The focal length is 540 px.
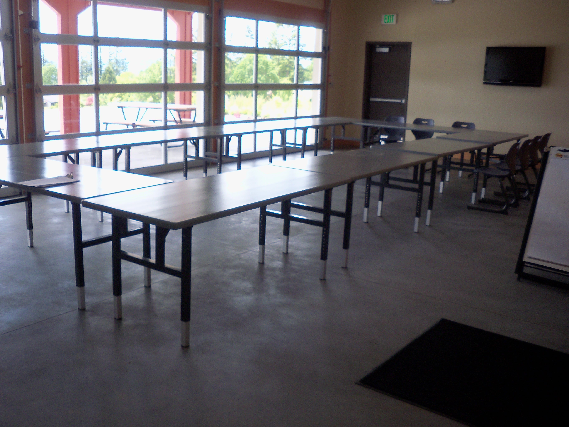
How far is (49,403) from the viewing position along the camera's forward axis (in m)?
2.27

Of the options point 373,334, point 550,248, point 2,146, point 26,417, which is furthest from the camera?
point 2,146

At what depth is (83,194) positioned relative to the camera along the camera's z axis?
2928 millimetres

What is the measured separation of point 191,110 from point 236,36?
1.45 meters

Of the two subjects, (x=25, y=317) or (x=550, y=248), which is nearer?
(x=25, y=317)

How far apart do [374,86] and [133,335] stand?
8998 millimetres

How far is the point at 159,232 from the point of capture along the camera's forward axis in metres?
2.90

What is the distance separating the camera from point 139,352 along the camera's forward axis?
2.71 meters

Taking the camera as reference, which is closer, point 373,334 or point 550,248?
point 373,334

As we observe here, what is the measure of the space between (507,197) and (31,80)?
17.6ft

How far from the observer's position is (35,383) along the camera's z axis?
7.91 ft

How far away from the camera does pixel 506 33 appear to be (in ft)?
29.9

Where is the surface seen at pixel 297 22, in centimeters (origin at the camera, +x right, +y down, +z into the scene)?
(23, -335, 955)

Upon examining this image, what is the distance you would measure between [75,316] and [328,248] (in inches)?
79.5

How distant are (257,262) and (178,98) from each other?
4406 mm

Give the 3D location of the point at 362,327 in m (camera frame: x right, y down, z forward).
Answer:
(0.44, 0.65, 3.09)

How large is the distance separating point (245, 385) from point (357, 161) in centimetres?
245

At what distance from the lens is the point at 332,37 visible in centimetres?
1041

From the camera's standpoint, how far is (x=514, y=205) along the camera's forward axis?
6152mm

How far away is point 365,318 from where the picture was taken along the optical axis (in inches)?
126

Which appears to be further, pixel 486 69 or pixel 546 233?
pixel 486 69

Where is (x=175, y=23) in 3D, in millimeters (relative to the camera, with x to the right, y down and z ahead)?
(-1498, -2620, 7480)

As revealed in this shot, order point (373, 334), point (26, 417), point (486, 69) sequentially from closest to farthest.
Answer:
point (26, 417) < point (373, 334) < point (486, 69)
